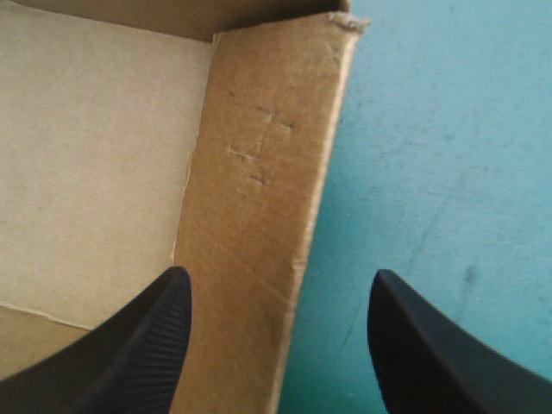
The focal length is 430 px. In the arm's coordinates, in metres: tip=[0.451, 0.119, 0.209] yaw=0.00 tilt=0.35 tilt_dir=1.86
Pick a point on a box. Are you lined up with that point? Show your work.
Box: pixel (139, 103)
Going straight down, the gripper lands at: (281, 291)
Gap right in the picture ≈ -0.091 m
Gap up in the picture ≈ 0.073 m
Picture right, in the arm's axes = (cos(yaw), sin(yaw)) = (cos(0.00), sin(0.00)) = (1.000, 0.000)
Picture up, in the arm's axes = (-sin(yaw), cos(yaw)) = (0.000, 1.000)
Move = gap right · picture right + gap up · picture up = -0.091 · (1.000, 0.000) + 0.073 · (0.000, 1.000) = (-0.091, 0.073) m
Target = tip + move = (0.451, 0.119) + (-0.091, 0.073) = (0.360, 0.192) m
Length of the move = √((-0.091)² + 0.073²) = 0.117 m
Lined up (within 0.02 m)? 0.117 ≥ 0.02, so no
